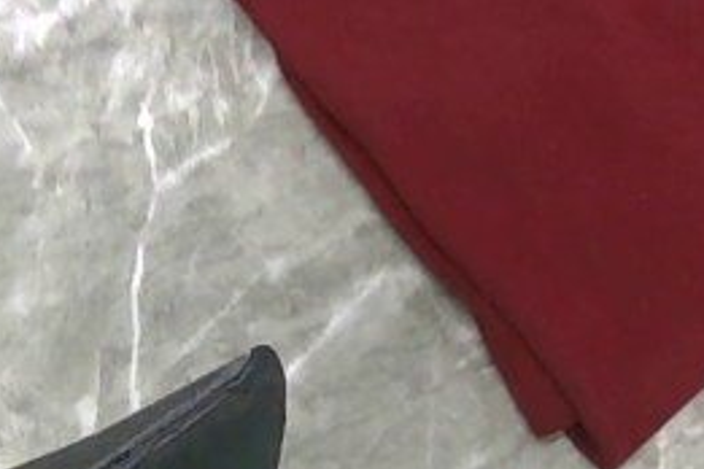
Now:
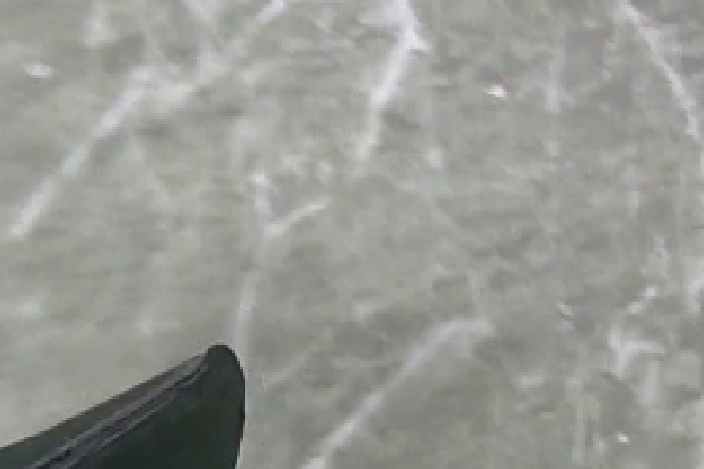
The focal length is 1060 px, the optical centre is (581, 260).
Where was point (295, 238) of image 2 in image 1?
[192, 189]
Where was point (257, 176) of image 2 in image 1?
[142, 119]
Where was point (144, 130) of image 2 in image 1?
[1, 72]
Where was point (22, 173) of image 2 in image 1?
out of view
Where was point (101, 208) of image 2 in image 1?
out of view
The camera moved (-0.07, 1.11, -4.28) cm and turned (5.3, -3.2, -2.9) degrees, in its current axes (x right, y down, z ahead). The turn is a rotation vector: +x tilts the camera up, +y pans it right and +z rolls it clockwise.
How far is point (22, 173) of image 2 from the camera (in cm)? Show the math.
Match in image 1: out of view, so can't triangulate
Depth: about 36.3 cm
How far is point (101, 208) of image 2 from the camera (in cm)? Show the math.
Match in image 1: out of view, so can't triangulate
Depth: about 36.9 cm
